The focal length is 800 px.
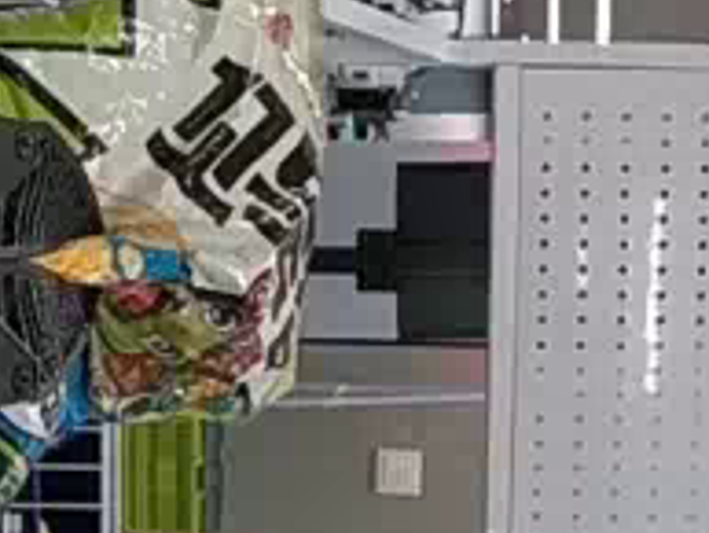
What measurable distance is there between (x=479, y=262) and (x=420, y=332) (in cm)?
22.8

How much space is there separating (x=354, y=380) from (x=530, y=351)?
1.769 m

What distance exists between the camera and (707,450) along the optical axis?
1.666 feet

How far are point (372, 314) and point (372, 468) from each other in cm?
43.2

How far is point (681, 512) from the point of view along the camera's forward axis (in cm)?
51.5

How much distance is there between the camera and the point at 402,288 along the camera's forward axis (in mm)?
1466

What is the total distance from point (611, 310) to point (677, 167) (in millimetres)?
99

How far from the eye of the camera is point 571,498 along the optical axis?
515 mm

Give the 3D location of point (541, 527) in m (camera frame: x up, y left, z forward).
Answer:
(-0.170, -0.122, 0.517)

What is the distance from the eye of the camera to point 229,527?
2276 mm

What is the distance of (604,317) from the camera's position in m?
0.501

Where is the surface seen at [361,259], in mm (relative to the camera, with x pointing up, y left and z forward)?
(13, -13, 1428)

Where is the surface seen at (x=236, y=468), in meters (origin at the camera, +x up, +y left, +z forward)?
(-0.576, 0.335, 2.279)

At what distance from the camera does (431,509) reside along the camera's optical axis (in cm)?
221.4

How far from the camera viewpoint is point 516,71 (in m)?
0.496

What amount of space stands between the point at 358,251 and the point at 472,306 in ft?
0.826

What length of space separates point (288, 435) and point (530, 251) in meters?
1.857

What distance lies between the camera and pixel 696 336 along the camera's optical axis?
0.500 metres

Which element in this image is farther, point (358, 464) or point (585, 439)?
point (358, 464)

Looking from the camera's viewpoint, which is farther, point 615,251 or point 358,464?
point 358,464
